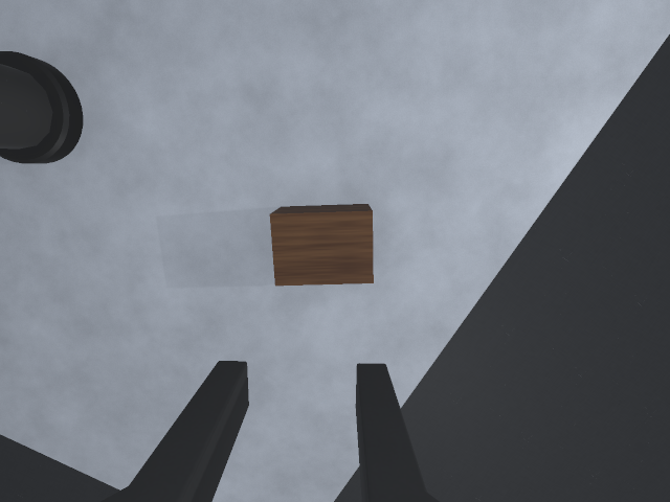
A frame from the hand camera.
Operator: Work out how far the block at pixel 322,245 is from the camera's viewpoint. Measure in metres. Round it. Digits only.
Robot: 0.29
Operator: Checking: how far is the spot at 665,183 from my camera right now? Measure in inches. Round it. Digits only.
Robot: 46
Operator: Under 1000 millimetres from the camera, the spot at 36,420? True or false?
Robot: true
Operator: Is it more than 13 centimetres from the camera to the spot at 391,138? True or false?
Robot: true
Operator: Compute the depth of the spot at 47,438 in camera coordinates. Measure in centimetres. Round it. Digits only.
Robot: 41
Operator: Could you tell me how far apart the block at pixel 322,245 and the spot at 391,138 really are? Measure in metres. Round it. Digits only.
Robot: 0.12
